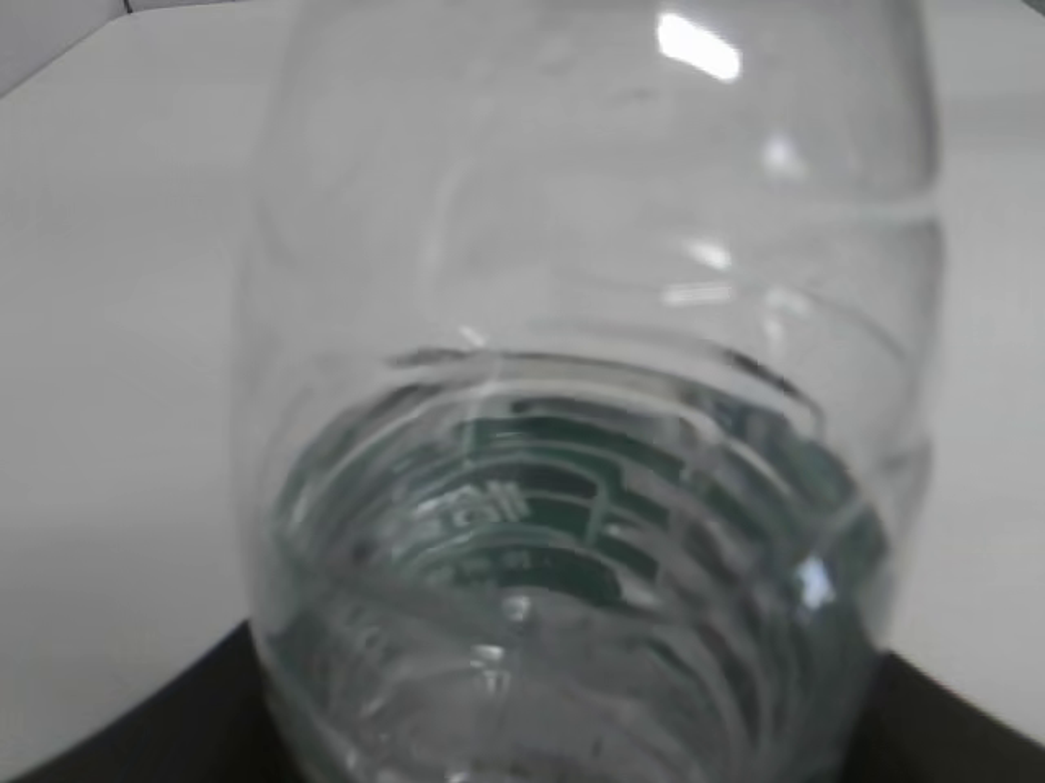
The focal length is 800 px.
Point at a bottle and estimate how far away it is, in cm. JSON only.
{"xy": [593, 268], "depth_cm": 29.5}
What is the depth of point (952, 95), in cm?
37.9
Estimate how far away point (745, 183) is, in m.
0.33
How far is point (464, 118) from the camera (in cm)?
39.7
